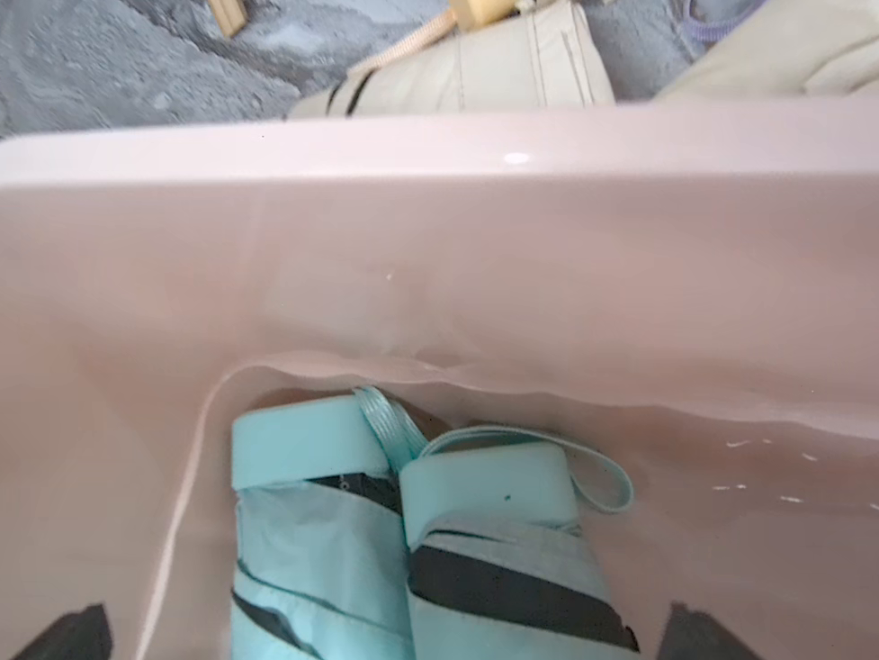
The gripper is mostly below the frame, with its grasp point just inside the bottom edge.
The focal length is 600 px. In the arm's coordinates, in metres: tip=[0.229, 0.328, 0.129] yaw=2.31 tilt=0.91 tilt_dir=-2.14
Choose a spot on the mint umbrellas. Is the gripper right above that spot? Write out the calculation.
Mint umbrellas: at (513, 655)
Where the gripper would land: (481, 619)
Offset right in the picture ≈ 0.008 m
Offset up in the picture ≈ -0.007 m
Picture right, in the arm's axes = (cos(yaw), sin(yaw)) = (cos(2.31), sin(2.31)) = (-0.674, 0.739)
Picture up, in the arm's axes = (-sin(yaw), cos(yaw)) = (-0.739, -0.674)
Move = offset right × picture right + offset up × picture up = 0.008 × (-0.674, 0.739) + (-0.007) × (-0.739, -0.674) = (0.000, 0.011) m
New position = tip + move = (0.229, 0.328) + (0.000, 0.011) = (0.229, 0.339) m
Distance to move = √(0.000² + 0.011²) = 0.011 m
Lined up (within 0.02 m)? 0.011 < 0.02, so yes
